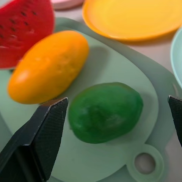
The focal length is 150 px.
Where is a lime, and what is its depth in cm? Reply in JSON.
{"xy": [104, 112], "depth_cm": 12.1}
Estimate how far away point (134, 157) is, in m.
0.137
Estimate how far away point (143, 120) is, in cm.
15.1
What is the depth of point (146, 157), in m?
0.136
